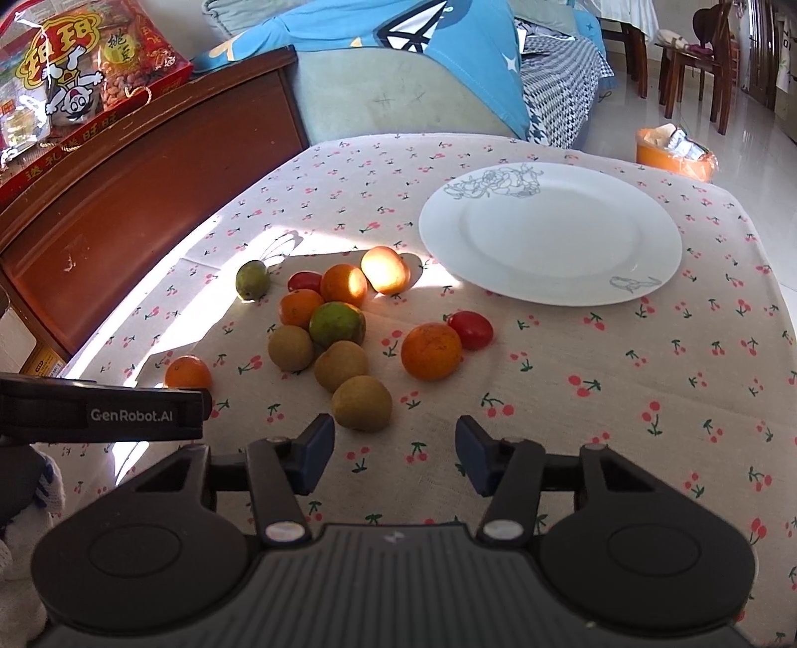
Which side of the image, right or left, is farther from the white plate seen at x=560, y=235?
left
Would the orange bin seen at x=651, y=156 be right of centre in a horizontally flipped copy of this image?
no
